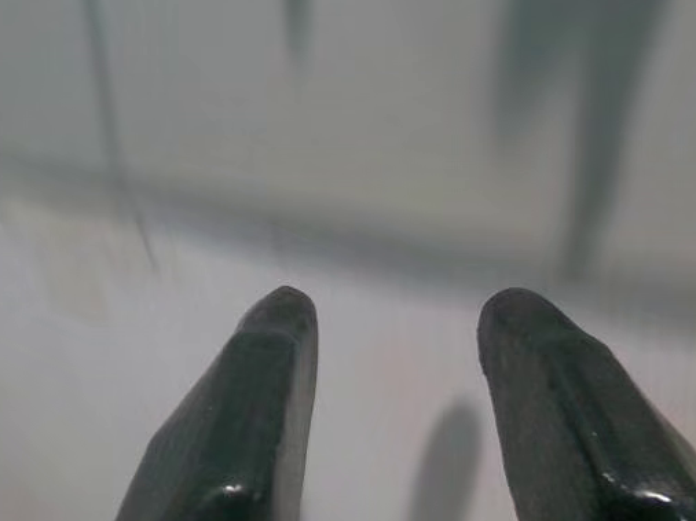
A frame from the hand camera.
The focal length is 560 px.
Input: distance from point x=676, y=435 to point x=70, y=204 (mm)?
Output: roughly 197 mm
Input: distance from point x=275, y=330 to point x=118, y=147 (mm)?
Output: roughly 120 mm
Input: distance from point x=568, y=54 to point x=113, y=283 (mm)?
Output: roughly 173 mm
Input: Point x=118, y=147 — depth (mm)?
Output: roughly 173 mm
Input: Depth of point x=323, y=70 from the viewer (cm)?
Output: roughly 12.6 cm
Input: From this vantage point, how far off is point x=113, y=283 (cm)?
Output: roughly 21.0 cm
